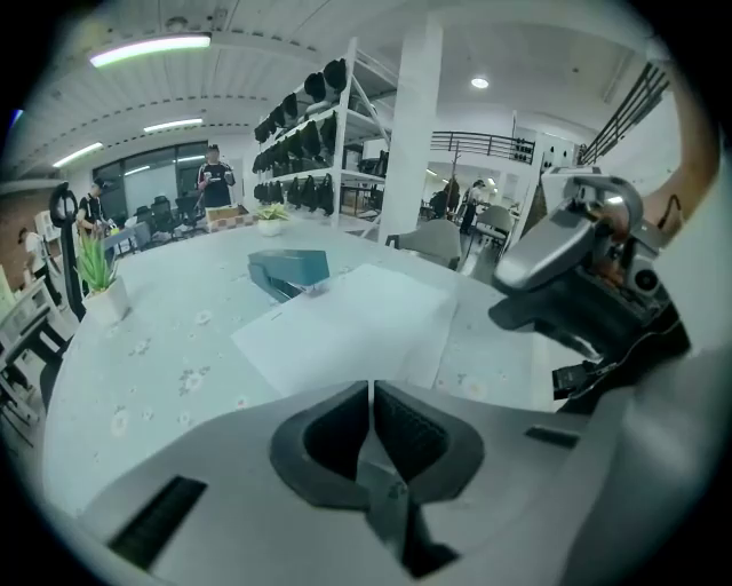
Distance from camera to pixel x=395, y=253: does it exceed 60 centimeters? no
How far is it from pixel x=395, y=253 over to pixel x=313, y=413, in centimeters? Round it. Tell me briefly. Roughly 35 centimeters.
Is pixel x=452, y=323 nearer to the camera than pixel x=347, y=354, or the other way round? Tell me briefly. The closer one is pixel x=347, y=354.
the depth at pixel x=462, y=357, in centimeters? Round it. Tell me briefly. It's 14 centimeters away.
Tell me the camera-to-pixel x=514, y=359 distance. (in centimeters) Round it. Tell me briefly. About 14 centimeters from the camera.
